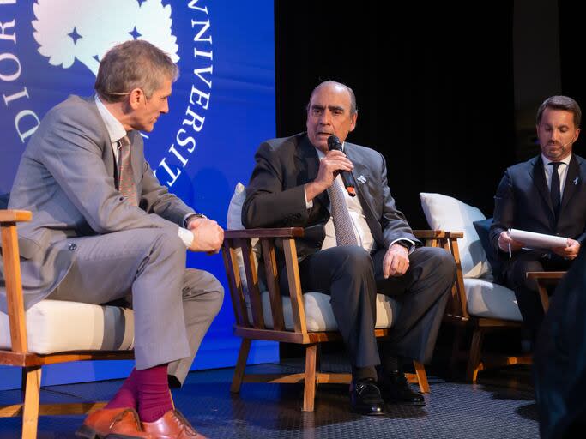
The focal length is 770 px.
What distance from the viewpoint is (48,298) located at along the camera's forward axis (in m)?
2.26

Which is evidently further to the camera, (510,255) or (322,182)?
(510,255)

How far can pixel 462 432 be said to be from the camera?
246 cm

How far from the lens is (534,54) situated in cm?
507

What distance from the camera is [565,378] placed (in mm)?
840

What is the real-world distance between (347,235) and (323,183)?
30 centimetres

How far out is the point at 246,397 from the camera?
3153 mm

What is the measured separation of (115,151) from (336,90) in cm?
121

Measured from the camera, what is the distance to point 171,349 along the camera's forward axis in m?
2.13

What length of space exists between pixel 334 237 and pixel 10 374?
145cm

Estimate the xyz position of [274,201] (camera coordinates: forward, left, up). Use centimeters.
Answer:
(305, 7, 7)

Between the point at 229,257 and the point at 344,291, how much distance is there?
60 cm

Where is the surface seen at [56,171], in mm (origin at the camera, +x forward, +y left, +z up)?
(2299, 702, 141)

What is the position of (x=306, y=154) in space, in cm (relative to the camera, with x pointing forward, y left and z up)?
(328, -6, 28)

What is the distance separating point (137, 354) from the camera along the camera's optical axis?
2124 millimetres

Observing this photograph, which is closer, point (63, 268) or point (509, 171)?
point (63, 268)

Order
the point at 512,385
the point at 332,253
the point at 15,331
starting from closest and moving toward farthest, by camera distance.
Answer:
the point at 15,331 → the point at 332,253 → the point at 512,385

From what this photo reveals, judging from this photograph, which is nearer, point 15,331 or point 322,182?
point 15,331

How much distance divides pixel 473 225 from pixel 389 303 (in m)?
1.20

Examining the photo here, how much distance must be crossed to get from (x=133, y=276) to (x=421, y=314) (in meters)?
1.25

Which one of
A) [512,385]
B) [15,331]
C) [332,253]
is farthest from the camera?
[512,385]

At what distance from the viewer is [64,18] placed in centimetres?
336

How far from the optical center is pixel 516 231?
3490 mm
